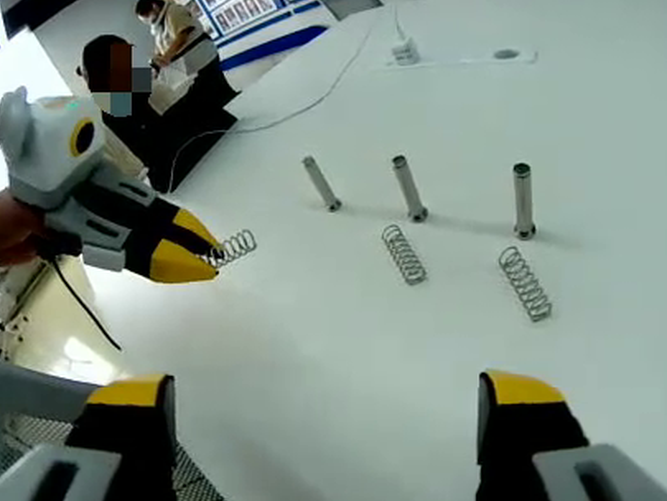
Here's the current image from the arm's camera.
Operator: Could you estimate how far the spot at (275, 14) is from the camera? Reply in plain English.
Robot: The distance from the camera to the spot at (275, 14) is 251.6 centimeters.
Operator: Could you estimate how far the spot at (366, 292) is from the camera? Reply in plain English.
Robot: The distance from the camera to the spot at (366, 292) is 25.1 centimeters.
Operator: Could you estimate how far the spot at (81, 154) is from the camera? Reply in plain English.
Robot: The distance from the camera to the spot at (81, 154) is 18.1 centimeters.
